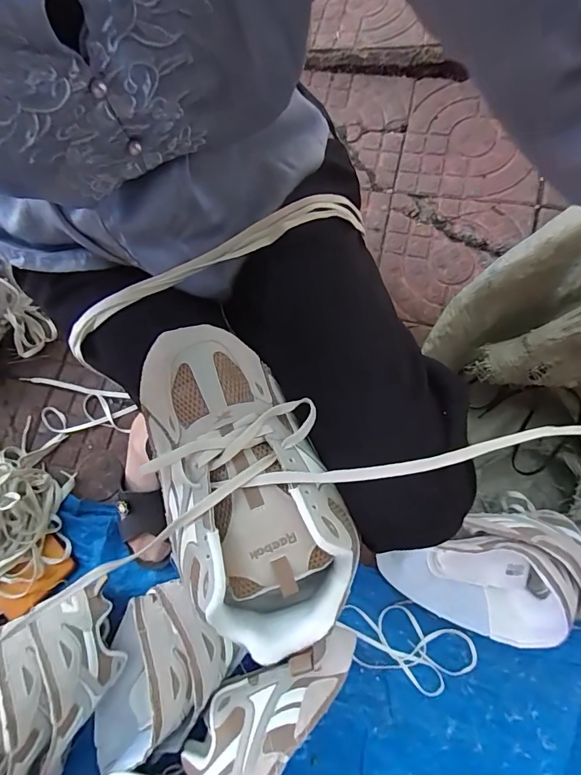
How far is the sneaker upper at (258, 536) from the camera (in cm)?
32.7
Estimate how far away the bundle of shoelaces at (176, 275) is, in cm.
39.1
